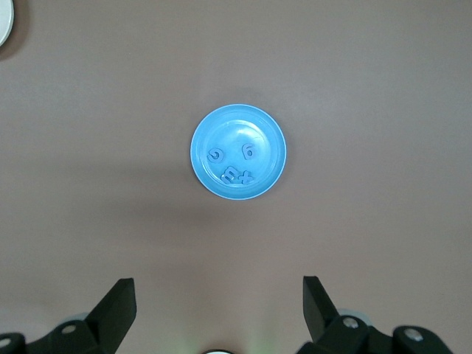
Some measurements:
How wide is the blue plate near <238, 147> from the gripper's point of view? The blue plate near <238, 147>: about 7.7 inches.
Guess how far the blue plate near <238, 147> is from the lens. I'd estimate 23.8 inches.
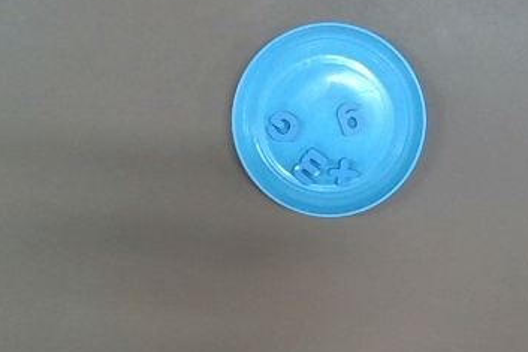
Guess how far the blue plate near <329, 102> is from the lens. I'd estimate 23.8 inches.
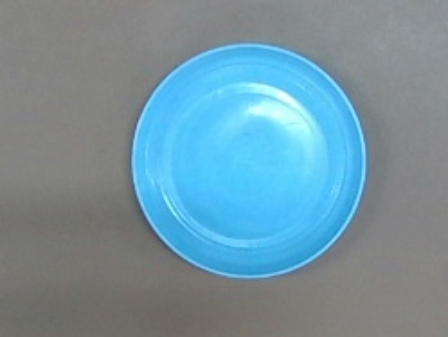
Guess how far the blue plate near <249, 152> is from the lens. I'd estimate 23.8 inches.
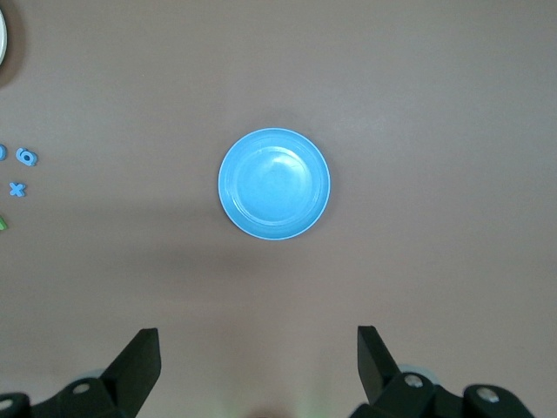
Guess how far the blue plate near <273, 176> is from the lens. I'd estimate 24.0 inches.
